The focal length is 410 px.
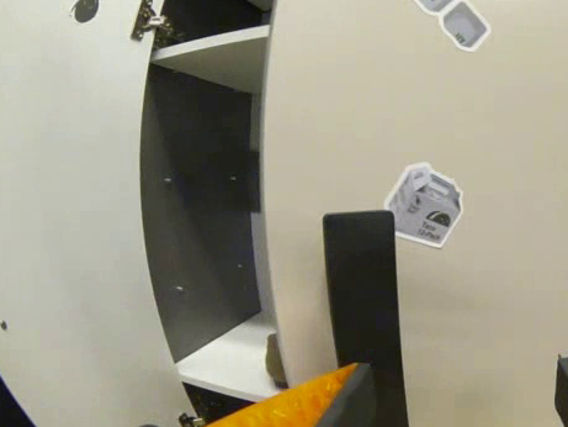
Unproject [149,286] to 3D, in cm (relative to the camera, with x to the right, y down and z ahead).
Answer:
(-17.8, 10.1, 47.5)

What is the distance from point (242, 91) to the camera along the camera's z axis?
0.66m

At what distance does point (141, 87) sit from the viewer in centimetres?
44.4

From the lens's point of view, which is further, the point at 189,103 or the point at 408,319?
the point at 189,103

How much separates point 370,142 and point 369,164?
1.8 centimetres

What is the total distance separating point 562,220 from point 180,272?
0.48 m

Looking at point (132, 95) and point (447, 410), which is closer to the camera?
point (447, 410)

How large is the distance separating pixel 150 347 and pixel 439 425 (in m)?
0.35

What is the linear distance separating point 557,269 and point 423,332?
0.403 ft

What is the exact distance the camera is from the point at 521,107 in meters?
0.24

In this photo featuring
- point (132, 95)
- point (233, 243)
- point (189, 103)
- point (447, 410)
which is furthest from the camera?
point (233, 243)

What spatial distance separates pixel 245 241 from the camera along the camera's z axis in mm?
708

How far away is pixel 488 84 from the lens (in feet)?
0.82

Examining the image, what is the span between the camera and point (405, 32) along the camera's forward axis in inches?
10.10

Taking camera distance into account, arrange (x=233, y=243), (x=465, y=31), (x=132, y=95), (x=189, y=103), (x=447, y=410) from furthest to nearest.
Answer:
(x=233, y=243) > (x=189, y=103) > (x=132, y=95) > (x=447, y=410) > (x=465, y=31)

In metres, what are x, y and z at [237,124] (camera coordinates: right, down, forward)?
(-0.088, -0.166, 0.661)

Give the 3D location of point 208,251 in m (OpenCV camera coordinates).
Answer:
(-0.120, 0.064, 0.605)

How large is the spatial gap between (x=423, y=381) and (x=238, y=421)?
236 millimetres

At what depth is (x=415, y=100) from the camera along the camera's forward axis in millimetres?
261

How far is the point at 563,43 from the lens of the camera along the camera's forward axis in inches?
9.01

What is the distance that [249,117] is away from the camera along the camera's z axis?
0.69m

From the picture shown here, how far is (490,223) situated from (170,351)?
1.471 ft
